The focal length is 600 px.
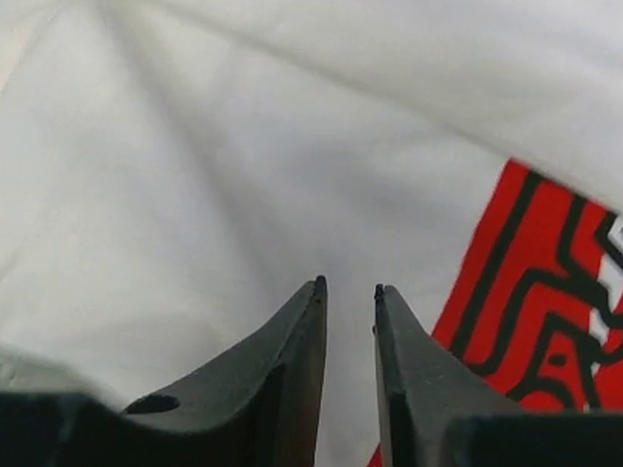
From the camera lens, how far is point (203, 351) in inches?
8.37

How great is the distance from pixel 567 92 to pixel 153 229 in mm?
162

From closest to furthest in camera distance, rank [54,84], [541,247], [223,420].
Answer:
[223,420] → [54,84] → [541,247]

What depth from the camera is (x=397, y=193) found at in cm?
21.7

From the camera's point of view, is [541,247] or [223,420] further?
[541,247]

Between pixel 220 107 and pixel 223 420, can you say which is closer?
pixel 223 420

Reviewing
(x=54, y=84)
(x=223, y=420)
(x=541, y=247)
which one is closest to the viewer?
(x=223, y=420)

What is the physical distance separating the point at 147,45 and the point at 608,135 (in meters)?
0.18

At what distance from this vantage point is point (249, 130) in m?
0.20

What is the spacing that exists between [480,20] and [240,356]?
0.17 meters

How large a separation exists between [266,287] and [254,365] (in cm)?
11.9

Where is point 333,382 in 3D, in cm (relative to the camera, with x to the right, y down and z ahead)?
(0.9, 5.6, 22.5)

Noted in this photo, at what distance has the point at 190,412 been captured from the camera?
7.3 cm

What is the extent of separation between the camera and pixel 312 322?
14.0 centimetres

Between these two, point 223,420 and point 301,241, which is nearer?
point 223,420

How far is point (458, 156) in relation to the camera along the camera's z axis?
0.720 ft

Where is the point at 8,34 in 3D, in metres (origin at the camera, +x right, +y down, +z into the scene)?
(-0.088, -0.058, 0.182)

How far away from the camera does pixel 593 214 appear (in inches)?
9.30

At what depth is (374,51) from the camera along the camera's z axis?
20.5 centimetres

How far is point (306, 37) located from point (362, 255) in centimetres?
7.9

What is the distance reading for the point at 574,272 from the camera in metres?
0.24

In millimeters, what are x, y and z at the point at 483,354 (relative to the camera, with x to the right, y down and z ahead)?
(69, 49, 235)

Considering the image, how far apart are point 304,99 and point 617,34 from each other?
130 mm
